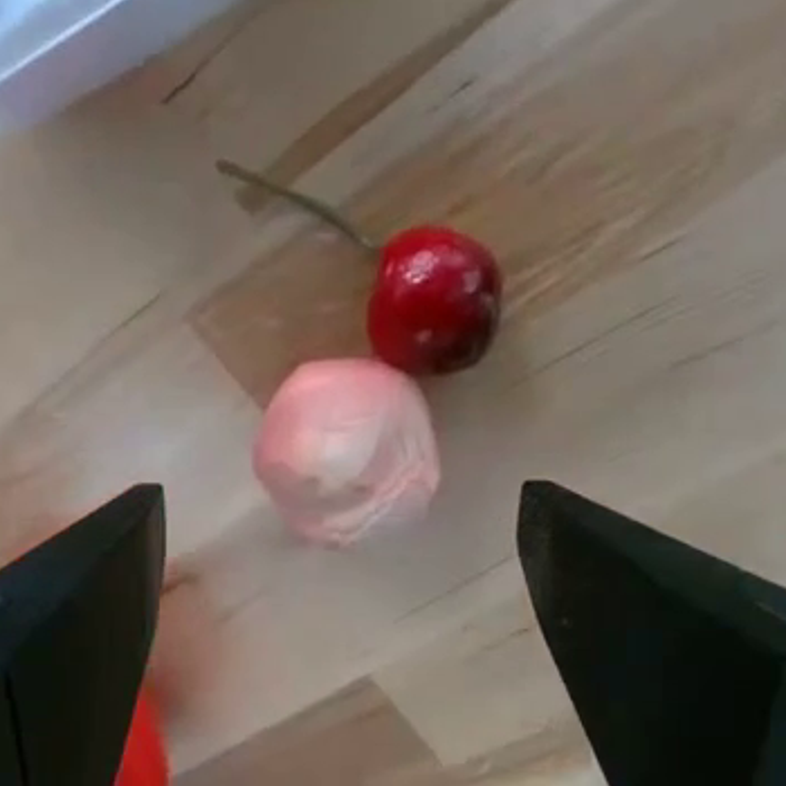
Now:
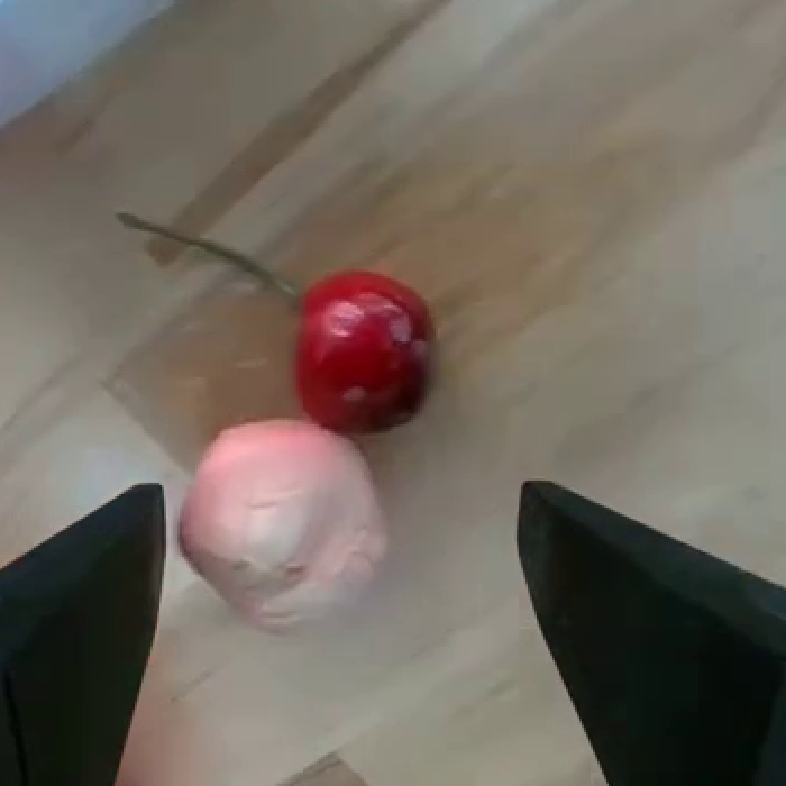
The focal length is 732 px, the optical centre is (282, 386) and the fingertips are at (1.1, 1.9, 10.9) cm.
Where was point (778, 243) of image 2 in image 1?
out of view
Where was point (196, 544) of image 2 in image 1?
[272, 461]
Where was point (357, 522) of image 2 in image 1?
[417, 453]
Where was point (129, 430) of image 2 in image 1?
[207, 363]
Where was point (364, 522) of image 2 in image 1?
[423, 453]
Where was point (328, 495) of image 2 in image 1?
[394, 425]
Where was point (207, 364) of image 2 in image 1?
[287, 305]
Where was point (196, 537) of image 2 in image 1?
[273, 455]
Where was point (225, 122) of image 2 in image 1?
[320, 82]
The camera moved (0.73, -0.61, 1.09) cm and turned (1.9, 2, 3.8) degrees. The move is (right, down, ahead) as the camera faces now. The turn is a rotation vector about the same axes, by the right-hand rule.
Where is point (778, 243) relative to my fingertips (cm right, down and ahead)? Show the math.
In image 1: out of view, so can't triangulate
Depth: about 10.6 cm
Right of the camera = (x - centre x) * depth / focal length = (778 - 282) * 10.6 / 732 = 7.2 cm
Down from the camera = (y - centre y) * depth / focal length = (243 - 386) * 10.6 / 732 = -2.1 cm
From the fingertips = (right, down, depth) - fingertips = (7.2, -2.1, 10.6) - (1.1, 1.9, 10.9) = (6.1, -4.0, -0.3) cm
Would closing now pinch that exact spot? no
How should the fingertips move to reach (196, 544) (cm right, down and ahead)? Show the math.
In image 1: (272, 461)
Lens distortion: small
Without the rotation = (272, 461) rotated by (-1.9, -2, -3.8) degrees = (252, 487)
Disparity in y = 487 - 544 = -57 px
Pixels from centre = 487 - 386 = 101 px
Depth = (focal length * move down - pixels from centre * move ahead) / disparity = (732 * (-0.61) - 101 * 1.09) / (-57) = (-446.52 - 110.09) / (-57) = -556.61 / (-57) = 9.8 cm
Right of the camera = (x - centre x) * depth / focal length = (196 - 282) * 9.8 / 732 = -1.2 cm
Down from the camera = (y - centre y) * depth / focal length = (544 - 386) * 9.8 / 732 = 2.1 cm
From the fingertips = (right, down, depth) - fingertips = (-1.2, 2.1, 9.8) - (1.1, 1.9, 10.9) = (-2.3, 0.2, -1.1) cm
Would closing now pinch that exact spot? maybe
